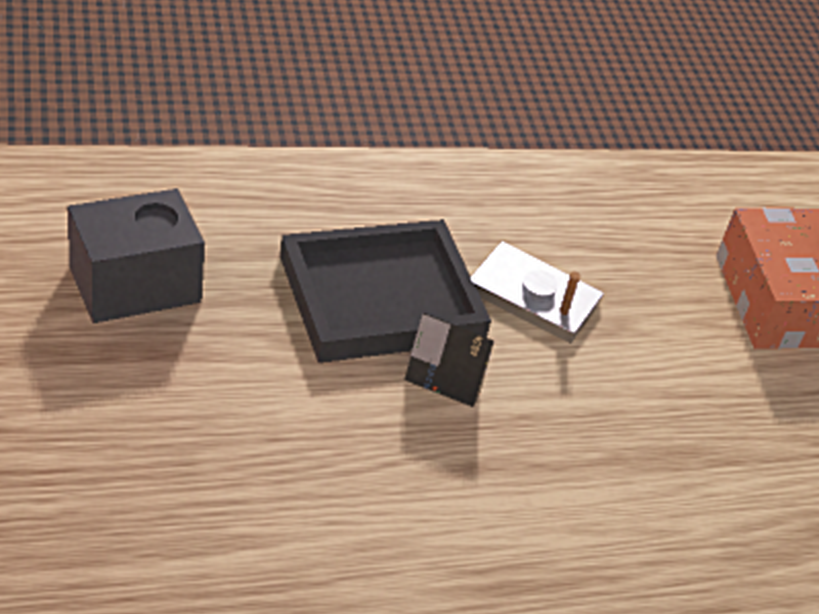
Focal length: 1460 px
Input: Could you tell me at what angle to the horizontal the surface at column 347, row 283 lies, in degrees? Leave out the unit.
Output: 0
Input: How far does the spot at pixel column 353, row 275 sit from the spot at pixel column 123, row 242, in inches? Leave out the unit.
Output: 6.2
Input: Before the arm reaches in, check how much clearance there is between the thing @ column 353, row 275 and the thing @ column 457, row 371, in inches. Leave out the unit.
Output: 0.5
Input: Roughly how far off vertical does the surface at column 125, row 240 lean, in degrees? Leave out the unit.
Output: 90
